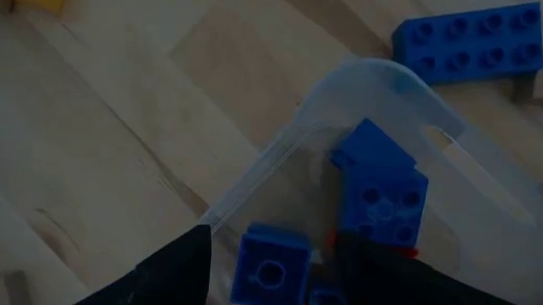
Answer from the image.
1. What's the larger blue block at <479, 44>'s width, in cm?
Maybe 3.2 centimeters.
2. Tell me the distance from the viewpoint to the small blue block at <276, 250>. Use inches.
The small blue block at <276, 250> sits about 6.1 inches away.
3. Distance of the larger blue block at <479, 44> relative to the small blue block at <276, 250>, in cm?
I get 14.4 centimeters.
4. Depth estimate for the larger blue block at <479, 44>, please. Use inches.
It's roughly 6.6 inches from the lens.
